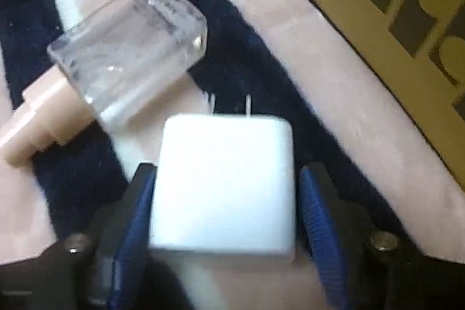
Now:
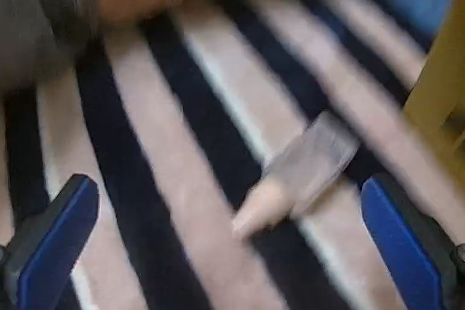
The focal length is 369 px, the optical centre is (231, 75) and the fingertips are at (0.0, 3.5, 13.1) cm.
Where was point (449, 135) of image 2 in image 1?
[372, 9]
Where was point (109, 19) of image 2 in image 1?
out of view
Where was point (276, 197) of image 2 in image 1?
[62, 100]
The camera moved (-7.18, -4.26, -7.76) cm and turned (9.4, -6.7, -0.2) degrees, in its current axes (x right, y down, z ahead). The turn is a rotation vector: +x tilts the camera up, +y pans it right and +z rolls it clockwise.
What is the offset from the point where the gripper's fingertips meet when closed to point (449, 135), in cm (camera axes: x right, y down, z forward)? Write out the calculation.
Match in image 1: (372, 9)
Lens distortion: too large to triangulate
Estimated depth ≈ 21.0 cm
Right of the camera ≈ 14.3 cm
Down from the camera ≈ 3.9 cm
From the fingertips = (right, down, depth) - fingertips = (14.3, 3.9, 21.0) - (0.0, 3.5, 13.1) = (14.3, 0.4, 7.9) cm
If I closed now, would that point be between the fingertips? no
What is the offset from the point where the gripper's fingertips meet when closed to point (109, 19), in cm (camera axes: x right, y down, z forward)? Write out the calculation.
Match in image 1: out of view, so can't triangulate
Estimated depth ≈ 28.7 cm
Right of the camera ≈ -10.0 cm
Down from the camera ≈ -4.6 cm
From the fingertips = (right, down, depth) - fingertips = (-10.0, -4.6, 28.7) - (0.0, 3.5, 13.1) = (-10.0, -8.1, 15.6) cm
If I closed now, would that point be between the fingertips? no
